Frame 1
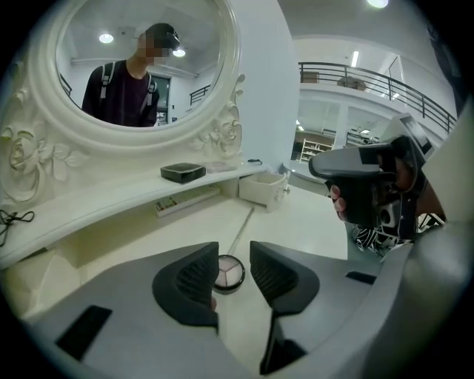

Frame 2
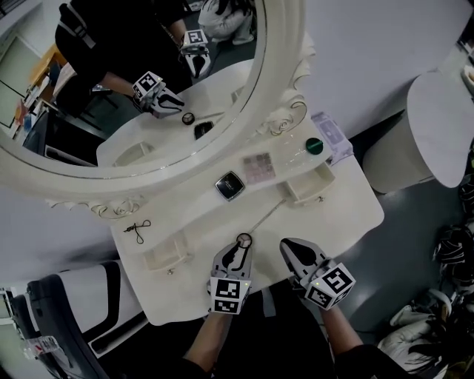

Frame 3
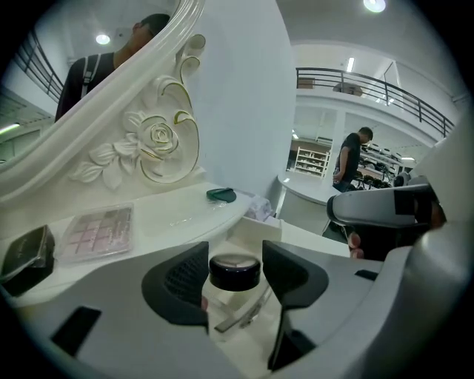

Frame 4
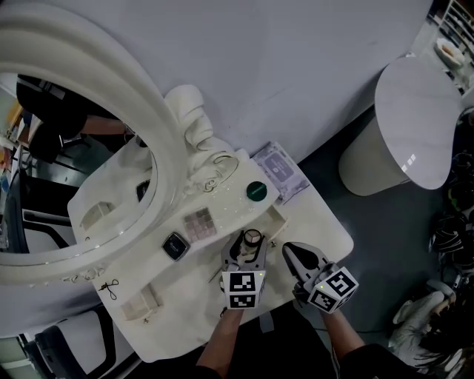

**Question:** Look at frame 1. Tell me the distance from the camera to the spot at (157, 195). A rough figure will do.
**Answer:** ~6 in

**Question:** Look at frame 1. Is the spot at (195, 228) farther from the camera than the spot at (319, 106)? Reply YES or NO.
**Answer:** NO

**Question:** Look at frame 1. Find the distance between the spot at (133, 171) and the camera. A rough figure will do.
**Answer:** ~7 in

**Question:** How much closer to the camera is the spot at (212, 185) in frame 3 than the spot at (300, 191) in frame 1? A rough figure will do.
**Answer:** 7 in

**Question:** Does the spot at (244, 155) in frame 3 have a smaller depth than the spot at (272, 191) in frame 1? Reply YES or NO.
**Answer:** NO

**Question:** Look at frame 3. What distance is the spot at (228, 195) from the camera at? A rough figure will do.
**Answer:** ~8 in

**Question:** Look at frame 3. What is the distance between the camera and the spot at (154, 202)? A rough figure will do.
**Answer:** ~6 in

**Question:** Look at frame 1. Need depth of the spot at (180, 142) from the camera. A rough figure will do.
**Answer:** ~10 in

